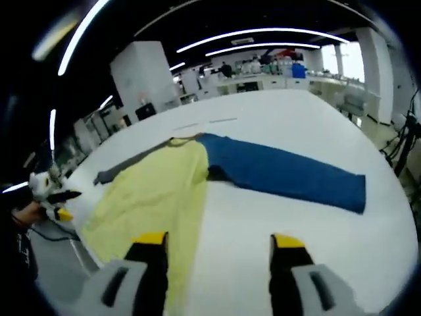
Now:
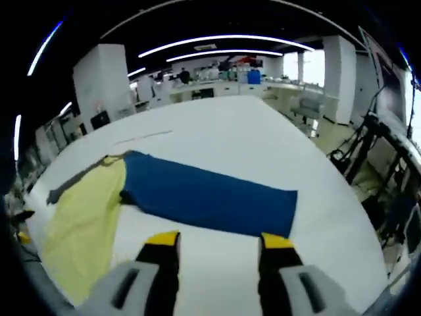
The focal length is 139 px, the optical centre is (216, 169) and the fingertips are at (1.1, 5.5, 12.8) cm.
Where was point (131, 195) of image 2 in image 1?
[224, 171]
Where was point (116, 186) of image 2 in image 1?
[197, 163]
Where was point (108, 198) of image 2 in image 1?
[191, 174]
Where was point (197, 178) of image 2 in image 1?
[282, 158]
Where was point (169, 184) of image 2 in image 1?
[259, 161]
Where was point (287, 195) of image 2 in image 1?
[357, 178]
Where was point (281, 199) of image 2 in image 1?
[353, 180]
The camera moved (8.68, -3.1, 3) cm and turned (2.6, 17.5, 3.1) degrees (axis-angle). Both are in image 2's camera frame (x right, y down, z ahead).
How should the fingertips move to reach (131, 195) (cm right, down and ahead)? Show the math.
Same point in image 1: (224, 171)
Lens distortion: too large to triangulate
Estimated depth ≈ 21.4 cm
Right of the camera ≈ -15.4 cm
Down from the camera ≈ 4.7 cm
From the fingertips = (right, down, depth) - fingertips = (-15.4, 4.7, 21.4) - (1.1, 5.5, 12.8) = (-16.5, -0.8, 8.6) cm
Would closing now pinch that exact spot? no
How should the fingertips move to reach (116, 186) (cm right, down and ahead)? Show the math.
Same point in image 1: (197, 163)
Lens distortion: too large to triangulate
Estimated depth ≈ 23.9 cm
Right of the camera ≈ -21.6 cm
Down from the camera ≈ 3.6 cm
From the fingertips = (right, down, depth) - fingertips = (-21.6, 3.6, 23.9) - (1.1, 5.5, 12.8) = (-22.7, -1.9, 11.1) cm
Would closing now pinch that exact spot? no
